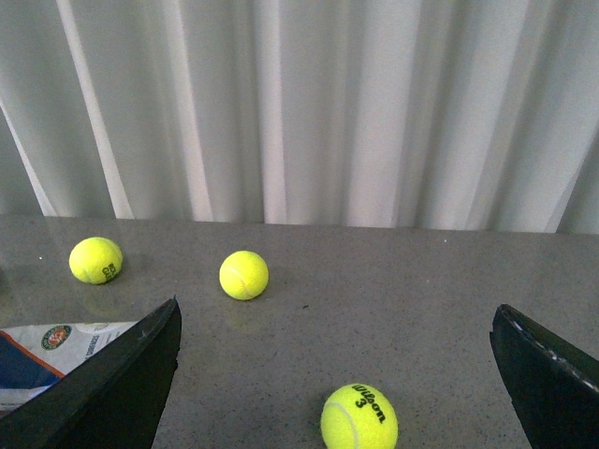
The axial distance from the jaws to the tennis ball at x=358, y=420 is 0.114 m.
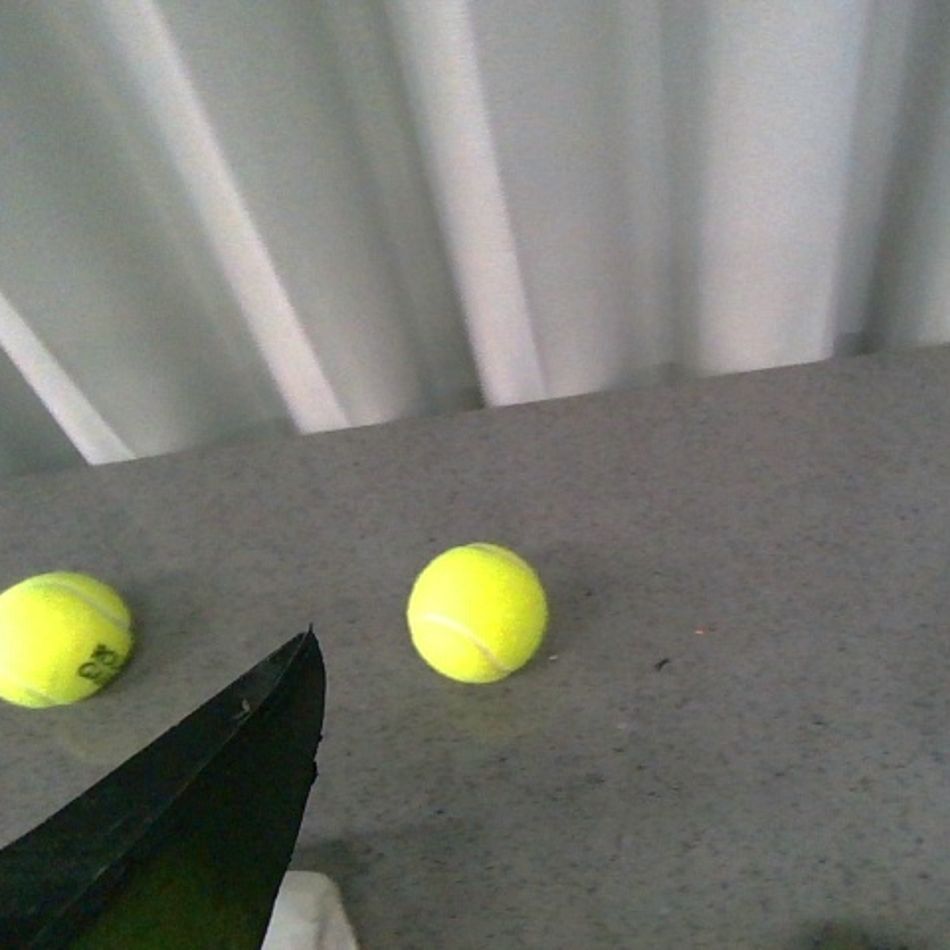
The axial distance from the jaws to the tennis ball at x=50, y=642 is 0.222 m.
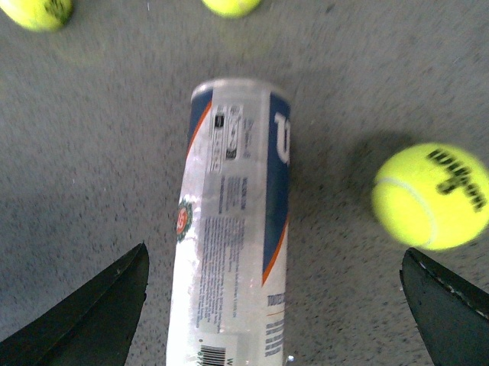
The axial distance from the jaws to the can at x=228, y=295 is 0.046 m.
